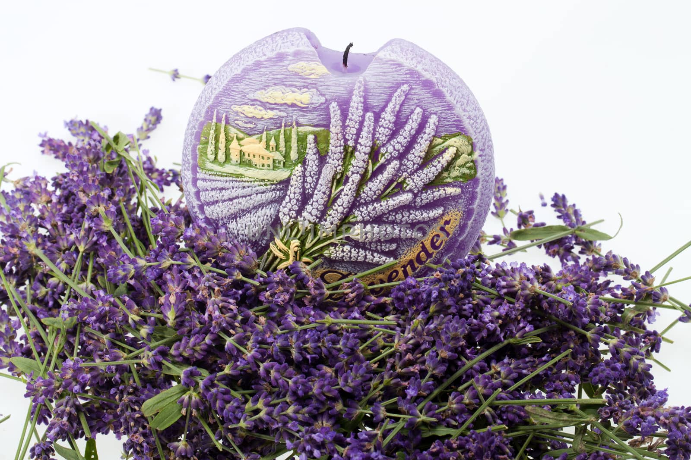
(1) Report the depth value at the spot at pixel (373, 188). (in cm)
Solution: 40.4 cm or so.
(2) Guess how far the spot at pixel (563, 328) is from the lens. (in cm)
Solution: Somewhere near 38.7 cm.
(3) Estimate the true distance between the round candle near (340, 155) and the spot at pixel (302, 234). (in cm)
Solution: Best guess: 3.6 cm.
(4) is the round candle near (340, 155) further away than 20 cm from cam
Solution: Yes
